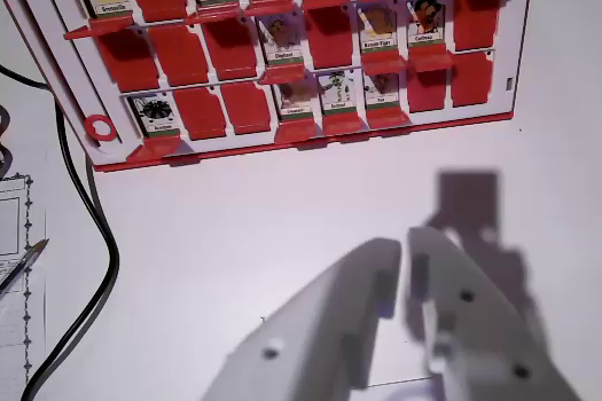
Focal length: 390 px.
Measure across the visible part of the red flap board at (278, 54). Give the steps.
Real size ≈ 30.4 cm
Endpoints: (38, 54), (522, 54)
Size in the image = 522 - 38 = 484 px
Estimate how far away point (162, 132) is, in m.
0.280
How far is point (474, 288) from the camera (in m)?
0.078
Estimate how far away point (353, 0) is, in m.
0.239
